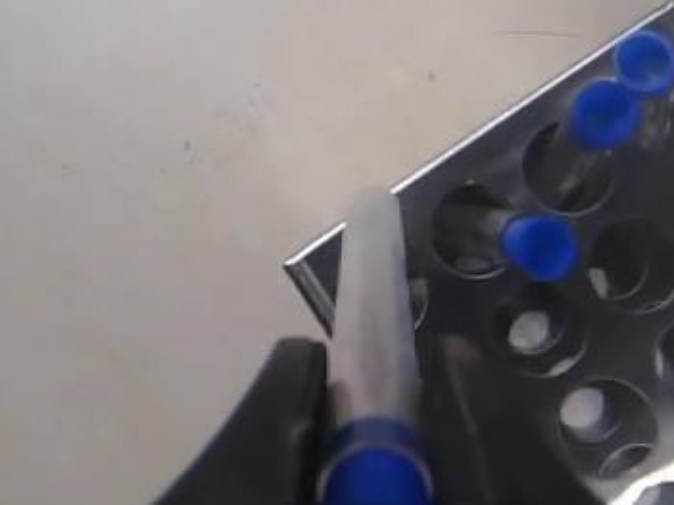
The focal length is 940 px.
(1) Of the two, the spot at (x=413, y=72) and the spot at (x=544, y=93), which is closest to the camera?
Solution: The spot at (x=544, y=93)
(2) Give the depth of the spot at (x=565, y=479) relative to the camera. Give it in m.
Solution: 0.086 meters
(3) the camera and the spot at (x=189, y=202) less than 0.2 meters apart?
Solution: No
(4) Are the camera and the spot at (x=52, y=191) separated by more than 0.7 meters?
Solution: No
(5) I'd like the distance from the camera to the spot at (x=154, y=292). Give it in m.
Solution: 0.311 meters
